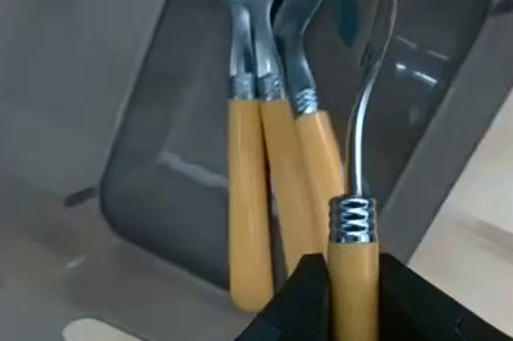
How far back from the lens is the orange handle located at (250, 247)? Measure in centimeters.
Somewhere near 20.5 centimeters.

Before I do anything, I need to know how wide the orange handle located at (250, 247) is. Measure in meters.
Roughly 0.017 meters.

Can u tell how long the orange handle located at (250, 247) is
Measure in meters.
About 0.094 meters.

